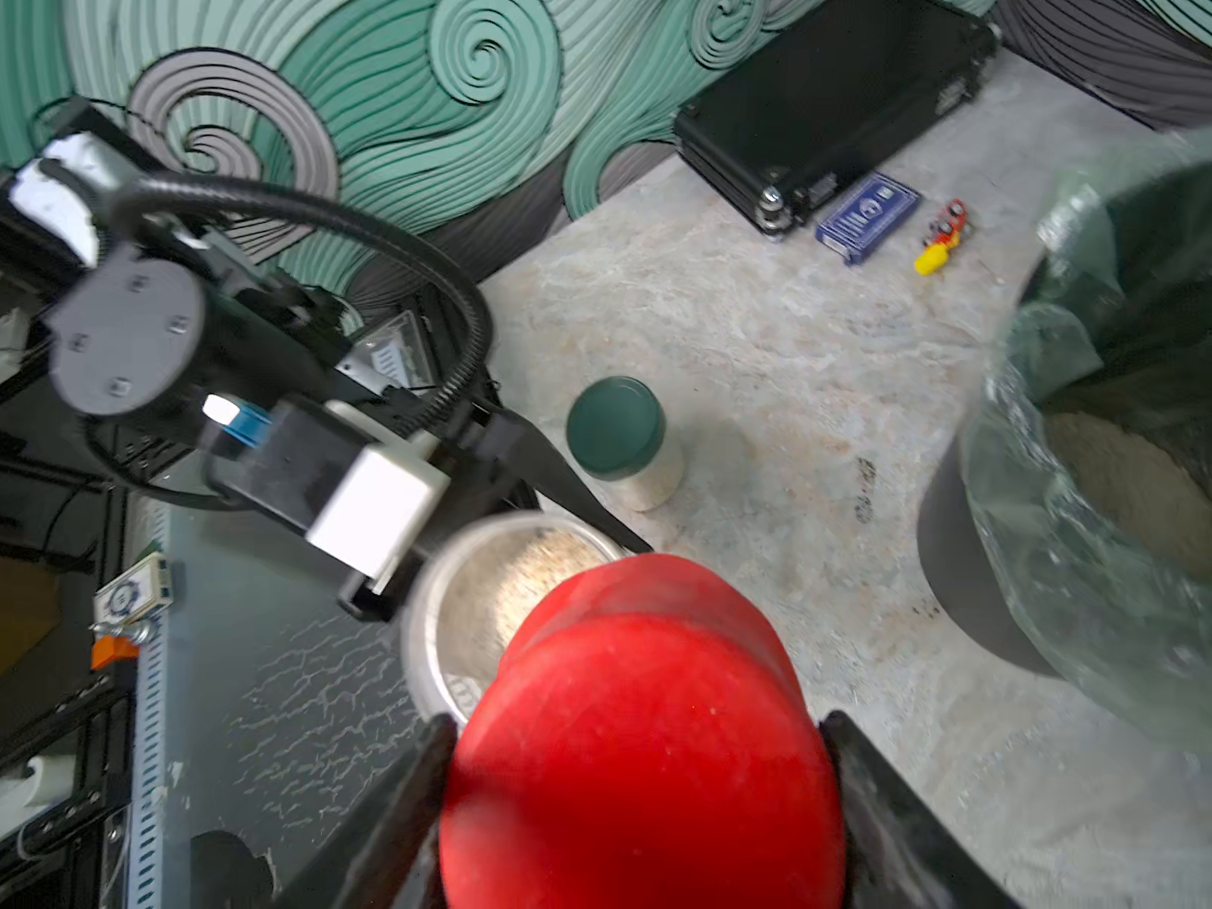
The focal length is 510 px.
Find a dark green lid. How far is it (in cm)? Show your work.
Position in the image: (614, 418)
Endpoints: (588, 388), (642, 468)
Apparent size = √((642 − 588)² + (468 − 388)²) = 97 px
Real size ≈ 8.0 cm
Depth = focal length × real size / apparent size = 510 × 8.0 / 97 = 42.1 cm
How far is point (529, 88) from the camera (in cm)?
58.7
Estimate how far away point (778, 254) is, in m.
0.571
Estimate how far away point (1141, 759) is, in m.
0.340
